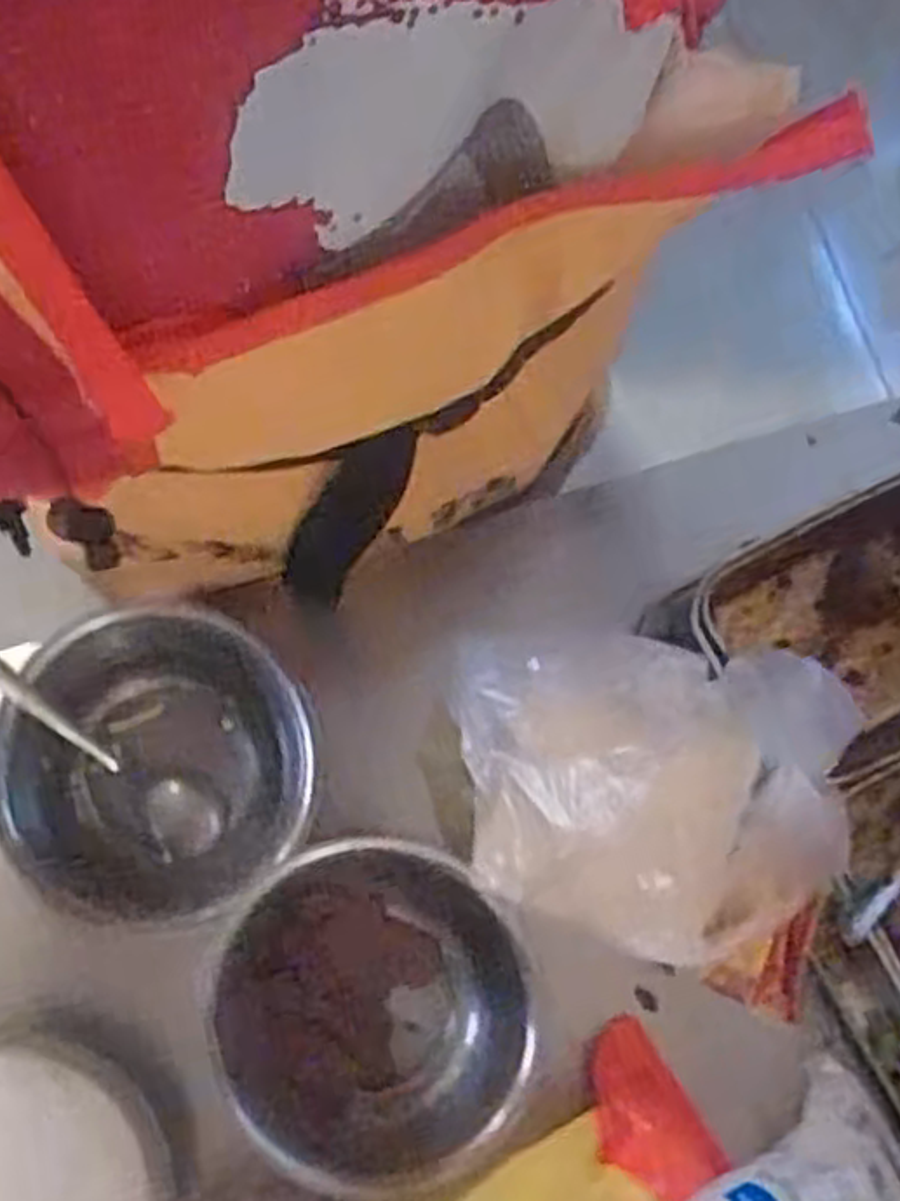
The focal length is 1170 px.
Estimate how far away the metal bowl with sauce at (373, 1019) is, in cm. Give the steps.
Edge pixels: (373, 837), (373, 1200)
Physical size ≈ 16.3 cm
Size in the image = 1200 − 837 = 363 px
Distance = focal length × physical size ÷ size in the image = 1170 × 16.3 ÷ 363 = 52.5 cm
